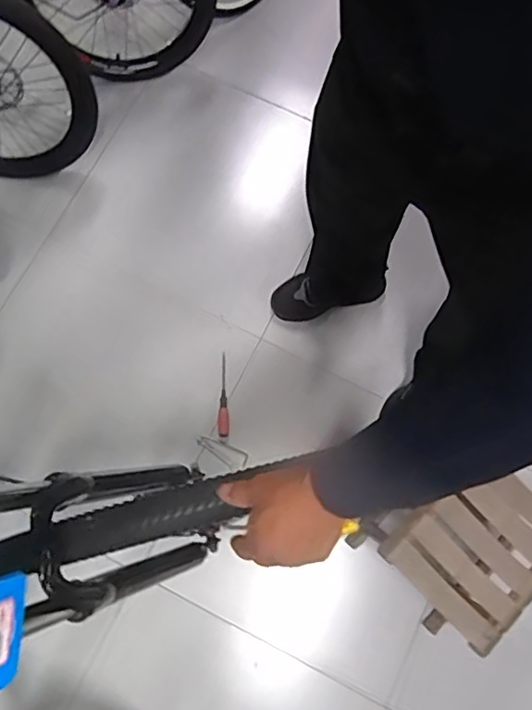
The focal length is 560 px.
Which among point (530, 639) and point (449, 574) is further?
point (530, 639)

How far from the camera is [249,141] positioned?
149.7cm

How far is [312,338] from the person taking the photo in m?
1.364

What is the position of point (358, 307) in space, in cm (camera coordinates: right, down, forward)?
(22.6, -11.5, 136.0)

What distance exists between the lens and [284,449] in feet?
4.271

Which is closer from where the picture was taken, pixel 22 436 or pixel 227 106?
pixel 22 436

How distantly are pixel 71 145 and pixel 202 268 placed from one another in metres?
0.428

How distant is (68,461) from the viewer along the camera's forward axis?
4.005 feet

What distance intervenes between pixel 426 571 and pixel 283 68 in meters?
1.482

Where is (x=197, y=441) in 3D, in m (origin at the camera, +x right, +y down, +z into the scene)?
(-0.157, 0.198, 1.291)

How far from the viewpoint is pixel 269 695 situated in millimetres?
1174

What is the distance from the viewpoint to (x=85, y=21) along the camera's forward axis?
133.6 cm

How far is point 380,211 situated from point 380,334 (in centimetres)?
37.2

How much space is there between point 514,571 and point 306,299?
0.700m

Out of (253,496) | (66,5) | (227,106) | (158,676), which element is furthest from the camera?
(227,106)

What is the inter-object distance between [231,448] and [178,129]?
2.834 ft

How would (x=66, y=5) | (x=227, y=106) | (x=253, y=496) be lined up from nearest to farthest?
(x=253, y=496), (x=66, y=5), (x=227, y=106)

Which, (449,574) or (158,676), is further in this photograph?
(158,676)

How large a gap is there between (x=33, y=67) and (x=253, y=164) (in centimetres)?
55.2

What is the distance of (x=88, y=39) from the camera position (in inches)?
54.33

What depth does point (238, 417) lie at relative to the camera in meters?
1.312

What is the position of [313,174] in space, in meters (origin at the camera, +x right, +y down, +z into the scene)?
(0.084, -0.319, 0.985)

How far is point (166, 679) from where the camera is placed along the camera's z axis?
115.6 cm
